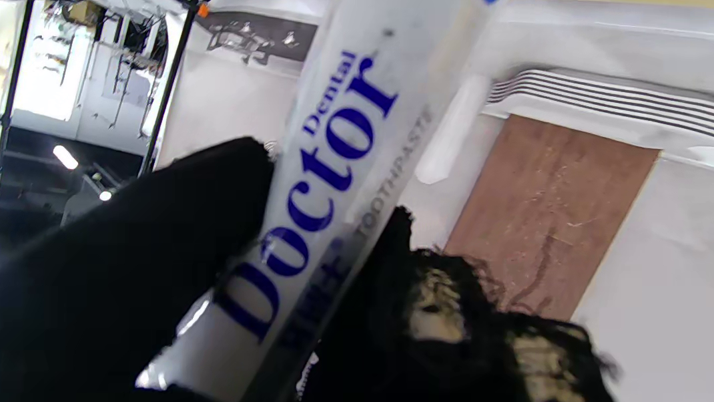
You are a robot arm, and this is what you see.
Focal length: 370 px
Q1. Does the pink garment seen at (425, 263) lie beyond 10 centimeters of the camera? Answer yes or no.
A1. This image doesn't seem to have a pink garment in it.

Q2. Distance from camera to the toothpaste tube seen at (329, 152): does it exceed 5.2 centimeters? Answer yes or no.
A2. yes

